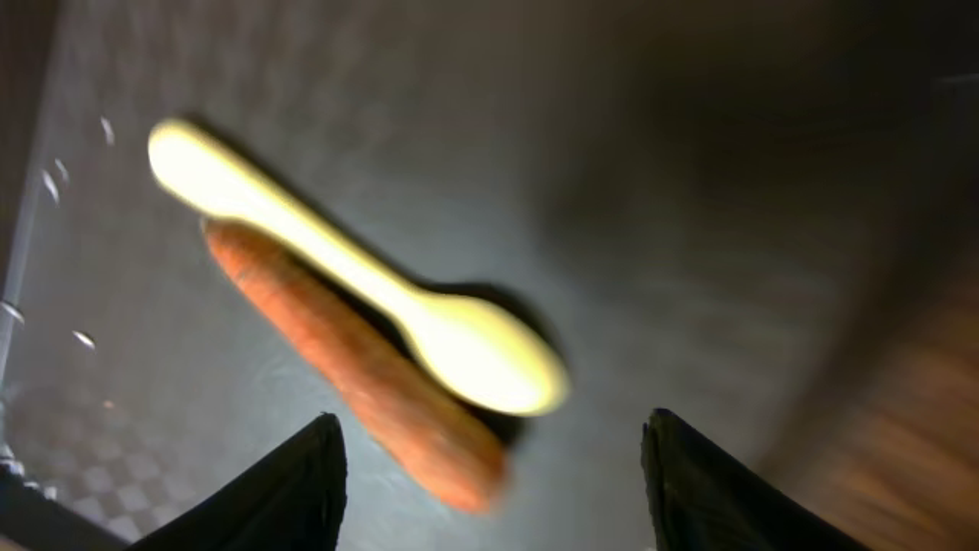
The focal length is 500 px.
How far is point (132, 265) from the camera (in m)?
0.184
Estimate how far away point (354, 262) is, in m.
0.169
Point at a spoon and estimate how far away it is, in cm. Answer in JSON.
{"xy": [481, 351], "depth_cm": 16.3}
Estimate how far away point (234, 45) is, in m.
0.161
